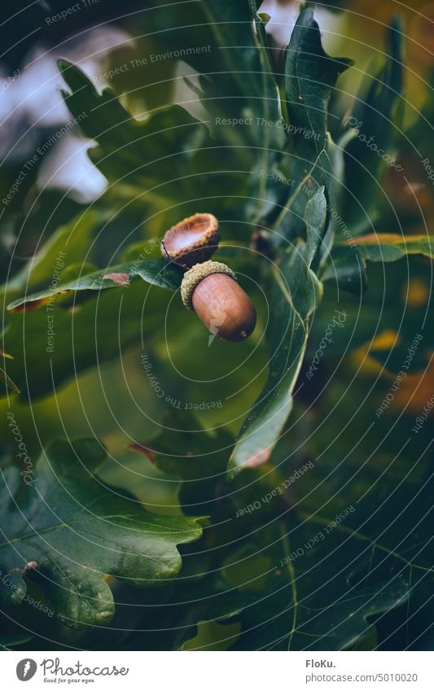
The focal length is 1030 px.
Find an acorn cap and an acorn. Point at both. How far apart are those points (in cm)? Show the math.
Acorn cap: at (191, 239), depth ≈ 29.0 cm
Acorn: at (218, 300), depth ≈ 27.6 cm
Offset in the image plane ≈ 1.9 cm
Depth offset = 29.0 - 27.6 = 1.4 cm
Total distance = √(offset in the image plane² + depth offset²) = √(1.9² + 1.4²) = 2.4 cm
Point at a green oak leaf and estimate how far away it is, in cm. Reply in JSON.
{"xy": [283, 339], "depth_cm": 26.8}
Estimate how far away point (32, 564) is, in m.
0.28
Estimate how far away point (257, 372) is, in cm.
30.2
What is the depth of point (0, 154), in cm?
33.2
